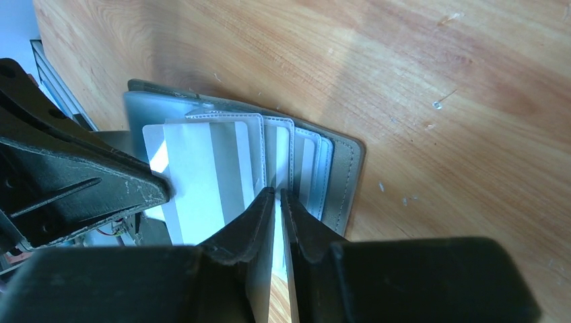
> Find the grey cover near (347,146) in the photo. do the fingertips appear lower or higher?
Lower
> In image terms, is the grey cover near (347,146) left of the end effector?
Nope
